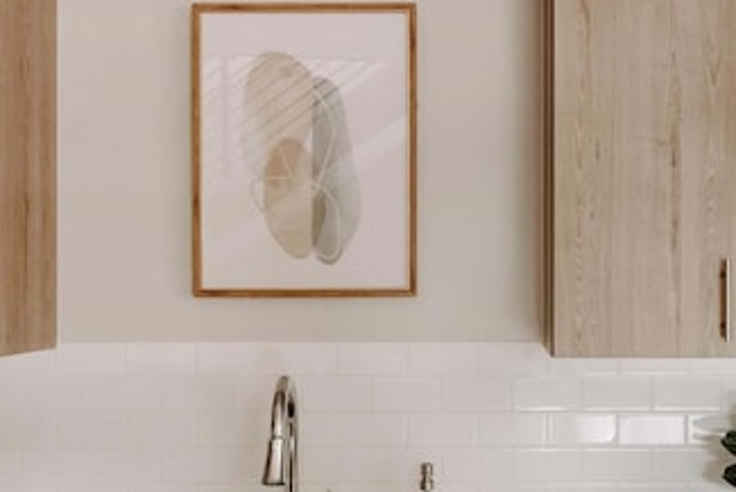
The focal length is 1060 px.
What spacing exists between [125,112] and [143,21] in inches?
8.2

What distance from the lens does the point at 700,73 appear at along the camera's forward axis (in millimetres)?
2049

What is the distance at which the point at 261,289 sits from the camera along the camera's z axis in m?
2.43

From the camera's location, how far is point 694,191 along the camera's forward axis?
6.70 feet

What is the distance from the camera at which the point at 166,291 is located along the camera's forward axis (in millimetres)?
2482

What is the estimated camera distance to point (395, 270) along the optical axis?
2400mm

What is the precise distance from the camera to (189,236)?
248 centimetres

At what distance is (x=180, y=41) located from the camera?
98.1 inches

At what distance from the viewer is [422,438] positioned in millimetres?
2397

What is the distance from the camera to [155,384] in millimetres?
2474

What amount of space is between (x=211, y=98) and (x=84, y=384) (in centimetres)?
71

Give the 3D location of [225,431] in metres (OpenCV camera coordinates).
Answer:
(-0.32, 0.42, 2.45)

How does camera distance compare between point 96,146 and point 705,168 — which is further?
point 96,146

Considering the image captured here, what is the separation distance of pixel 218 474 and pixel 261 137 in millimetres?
770

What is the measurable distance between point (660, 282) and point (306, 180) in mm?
832

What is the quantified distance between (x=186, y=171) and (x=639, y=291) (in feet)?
3.51

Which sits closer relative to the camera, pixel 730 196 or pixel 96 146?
pixel 730 196

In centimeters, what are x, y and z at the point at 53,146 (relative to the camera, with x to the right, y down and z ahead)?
(-70, -22, 250)

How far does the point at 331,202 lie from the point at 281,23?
1.37 feet

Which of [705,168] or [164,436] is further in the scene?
[164,436]

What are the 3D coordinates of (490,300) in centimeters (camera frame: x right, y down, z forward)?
(28, 12, 239)
